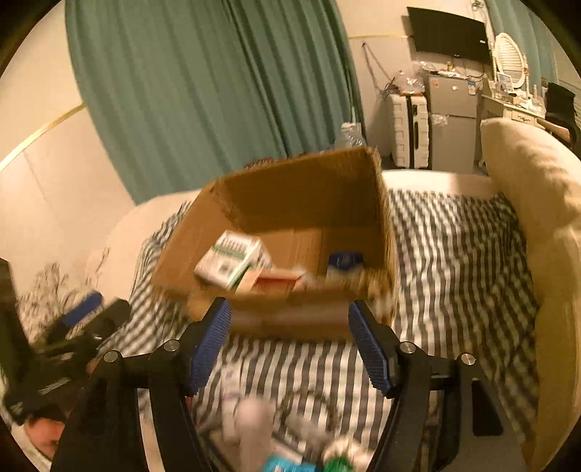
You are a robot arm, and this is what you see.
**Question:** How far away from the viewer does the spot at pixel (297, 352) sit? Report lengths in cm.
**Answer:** Roughly 26.3 cm from the viewpoint.

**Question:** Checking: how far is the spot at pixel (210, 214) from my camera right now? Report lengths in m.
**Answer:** Roughly 0.350 m from the viewpoint.

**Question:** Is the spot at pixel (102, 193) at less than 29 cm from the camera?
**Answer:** No

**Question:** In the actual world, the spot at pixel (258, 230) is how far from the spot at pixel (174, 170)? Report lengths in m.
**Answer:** Approximately 0.869 m.

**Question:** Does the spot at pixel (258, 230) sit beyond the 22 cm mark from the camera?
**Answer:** Yes

